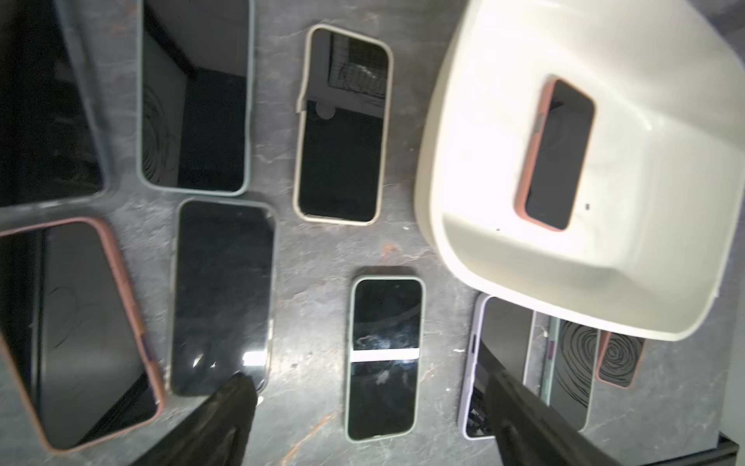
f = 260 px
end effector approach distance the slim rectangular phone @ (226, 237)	12.1 centimetres
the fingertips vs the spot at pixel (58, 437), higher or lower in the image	Higher
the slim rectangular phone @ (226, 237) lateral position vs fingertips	Left by 11.4 centimetres
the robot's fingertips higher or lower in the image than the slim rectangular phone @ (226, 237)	Lower
